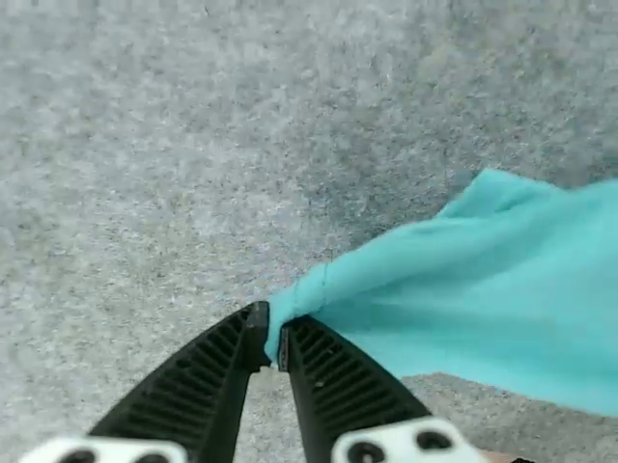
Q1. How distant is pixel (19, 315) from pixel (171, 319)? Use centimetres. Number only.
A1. 6.2

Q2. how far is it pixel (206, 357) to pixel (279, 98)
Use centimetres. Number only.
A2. 8.8

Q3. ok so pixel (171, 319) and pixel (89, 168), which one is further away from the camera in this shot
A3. pixel (171, 319)

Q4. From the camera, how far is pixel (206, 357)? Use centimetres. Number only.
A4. 9.9

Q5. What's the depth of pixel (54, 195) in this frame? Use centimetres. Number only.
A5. 15.9

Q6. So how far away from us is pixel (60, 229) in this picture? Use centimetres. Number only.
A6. 16.5

